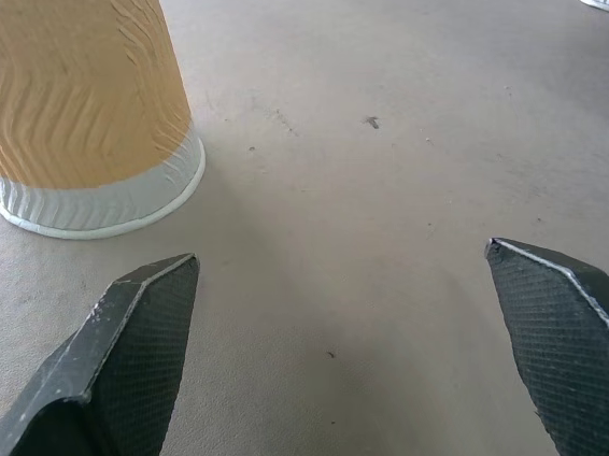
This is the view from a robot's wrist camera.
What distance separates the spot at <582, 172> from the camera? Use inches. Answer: Around 6.4 inches
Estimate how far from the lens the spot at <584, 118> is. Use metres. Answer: Around 0.189 metres
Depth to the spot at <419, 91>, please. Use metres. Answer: Around 0.197 metres
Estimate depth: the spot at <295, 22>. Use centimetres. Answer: Around 24.1 centimetres
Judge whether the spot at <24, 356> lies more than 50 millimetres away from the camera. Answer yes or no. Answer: Yes
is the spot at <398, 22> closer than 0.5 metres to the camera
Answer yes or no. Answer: Yes
